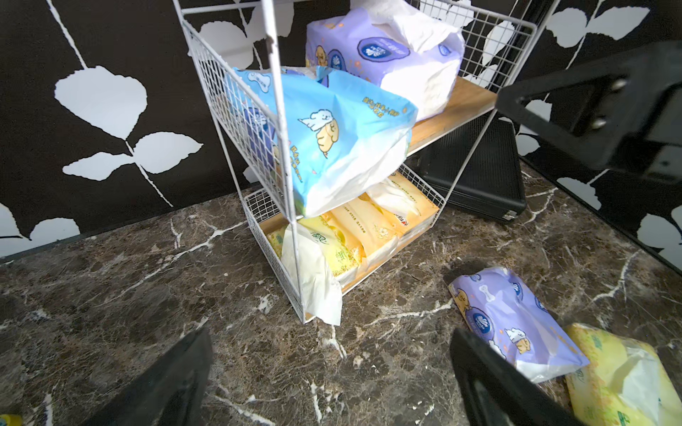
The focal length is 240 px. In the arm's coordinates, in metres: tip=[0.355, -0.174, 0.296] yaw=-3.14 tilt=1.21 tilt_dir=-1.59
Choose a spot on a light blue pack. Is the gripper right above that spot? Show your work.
Light blue pack: pixel (349, 121)
Going straight down, the gripper lands at: (323, 407)
Offset right in the picture ≈ 0.007 m
Offset up in the picture ≈ 0.116 m
Picture right, in the arm's axes = (cos(yaw), sin(yaw)) = (cos(-3.14), sin(-3.14)) = (-1.000, -0.002)
Picture up, in the arm's axes = (-sin(yaw), cos(yaw)) = (0.002, -1.000)
Move = offset right · picture right + offset up · picture up = 0.007 · (-1.000, -0.002) + 0.116 · (0.002, -1.000) = (-0.007, -0.116) m
New position = tip + move = (0.355, -0.174) + (-0.007, -0.116) = (0.348, -0.290) m
Length of the move = √((-0.007)² + (-0.116)²) = 0.116 m
Lined up (within 0.02 m)? 0.116 ≥ 0.02, so no
